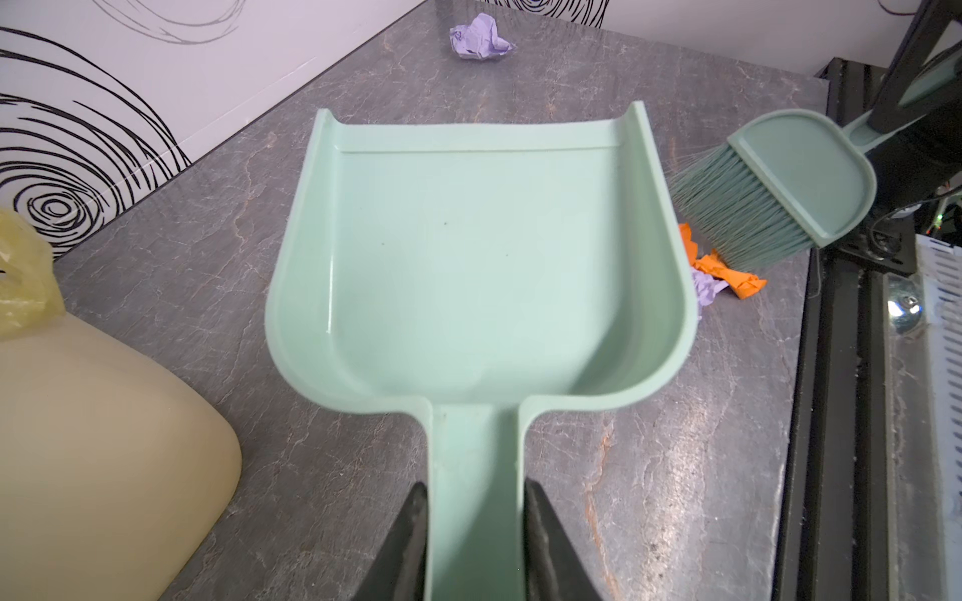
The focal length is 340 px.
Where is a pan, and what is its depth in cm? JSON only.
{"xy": [479, 250], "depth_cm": 14.1}
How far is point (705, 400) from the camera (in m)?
0.278
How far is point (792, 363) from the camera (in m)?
0.292
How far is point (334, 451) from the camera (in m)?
0.268
